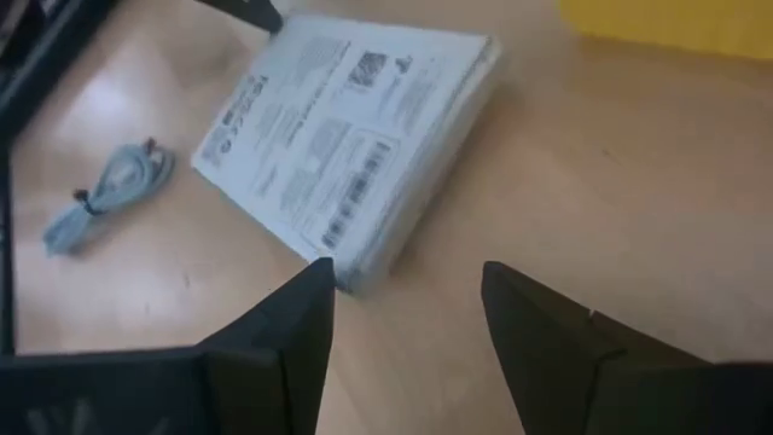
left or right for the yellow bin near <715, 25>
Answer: right
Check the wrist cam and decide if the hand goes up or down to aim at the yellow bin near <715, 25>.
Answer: up
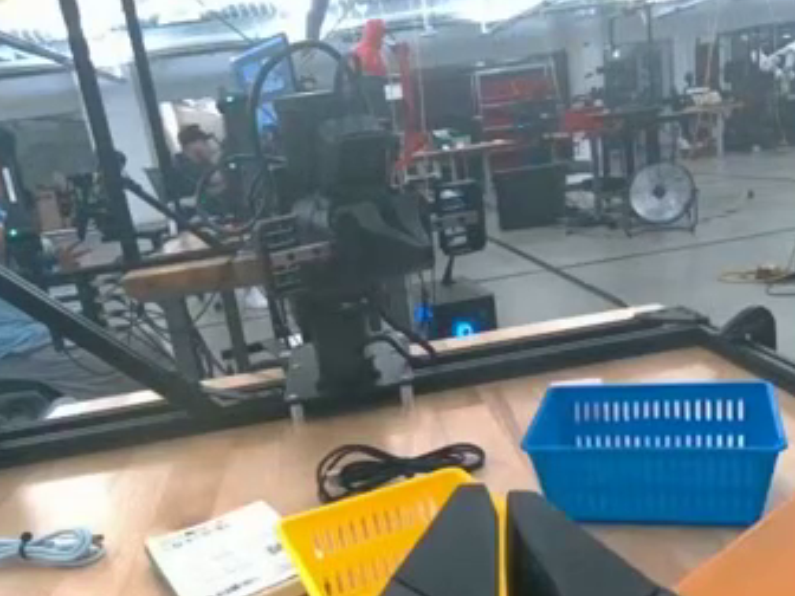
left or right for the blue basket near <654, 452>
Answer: right
